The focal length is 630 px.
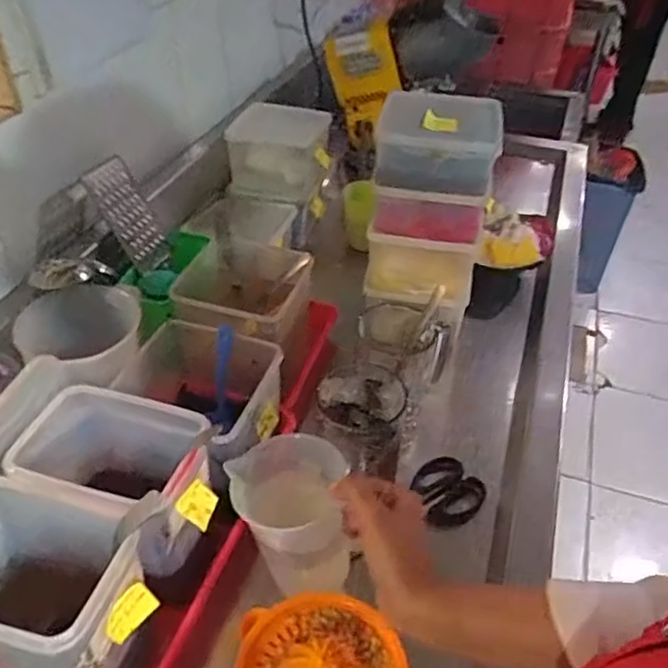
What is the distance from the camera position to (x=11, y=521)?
523 mm

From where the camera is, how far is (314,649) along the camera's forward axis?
1.587 feet

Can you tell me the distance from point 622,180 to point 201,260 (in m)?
1.965

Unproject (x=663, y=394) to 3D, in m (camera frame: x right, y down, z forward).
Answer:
(1.125, 0.208, 2.169)

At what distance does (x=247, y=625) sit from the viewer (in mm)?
530

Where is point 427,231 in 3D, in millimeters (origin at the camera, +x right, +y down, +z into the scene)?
(115, -125, 775)

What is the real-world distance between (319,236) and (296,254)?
0.269m

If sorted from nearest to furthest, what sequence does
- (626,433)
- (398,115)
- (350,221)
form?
(398,115), (350,221), (626,433)

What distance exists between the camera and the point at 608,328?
243.7 cm

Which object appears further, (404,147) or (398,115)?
(398,115)

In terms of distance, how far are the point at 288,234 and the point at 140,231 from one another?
24.2 centimetres

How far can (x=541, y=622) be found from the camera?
0.413 m

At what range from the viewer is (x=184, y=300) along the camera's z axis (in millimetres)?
710

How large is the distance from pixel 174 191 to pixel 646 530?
4.735 feet

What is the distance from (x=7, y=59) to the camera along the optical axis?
0.631 m

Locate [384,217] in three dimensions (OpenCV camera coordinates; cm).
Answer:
(6.1, -14.0, 76.0)

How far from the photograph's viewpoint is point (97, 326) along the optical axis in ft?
2.207

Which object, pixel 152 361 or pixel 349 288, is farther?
pixel 349 288

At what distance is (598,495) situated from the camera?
1711 mm

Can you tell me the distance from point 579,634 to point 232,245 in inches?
22.25

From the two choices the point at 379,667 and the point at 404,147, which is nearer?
the point at 379,667

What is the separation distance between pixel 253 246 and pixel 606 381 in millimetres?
1648

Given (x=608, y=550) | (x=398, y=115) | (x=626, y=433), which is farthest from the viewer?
(x=626, y=433)
